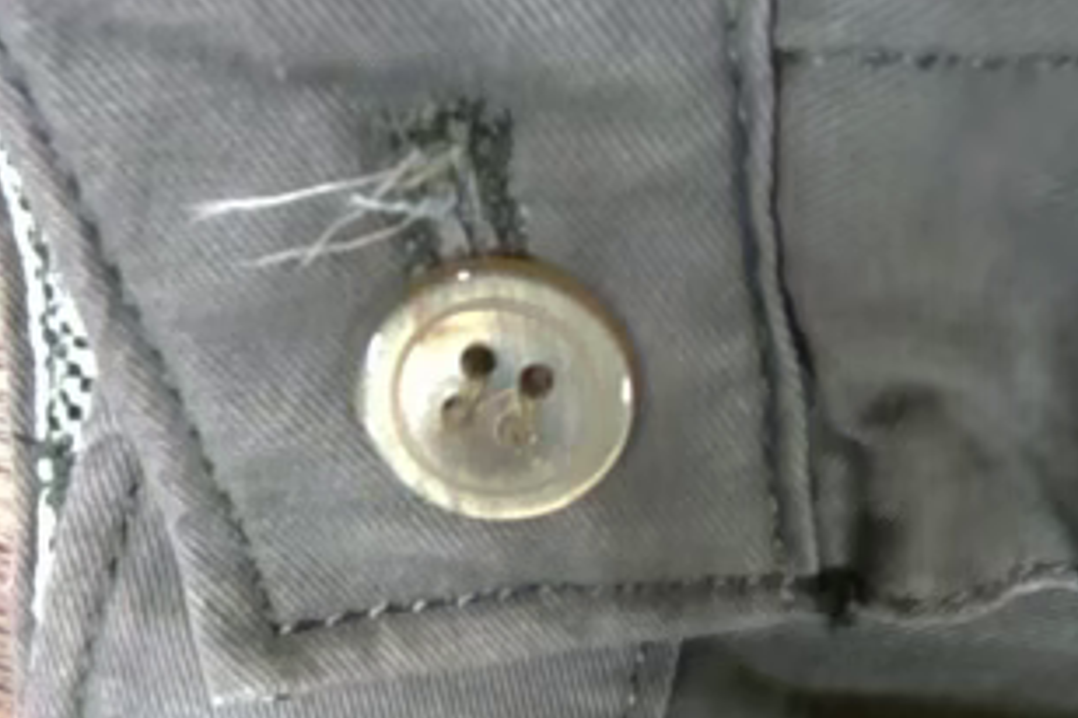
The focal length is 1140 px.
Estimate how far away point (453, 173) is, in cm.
7.1
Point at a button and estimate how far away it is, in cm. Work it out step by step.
Location: (498, 359)
Edges: (406, 297), (594, 485)
Apparent span = √((594 − 406)² + (485 − 297)²) = 266 px
Physical span ≈ 1.8 cm
Distance from the camera = focal length × physical span / apparent span = 1140 × 1.8 / 266 = 7.7 cm
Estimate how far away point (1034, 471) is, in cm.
8.4
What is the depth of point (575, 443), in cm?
7.8
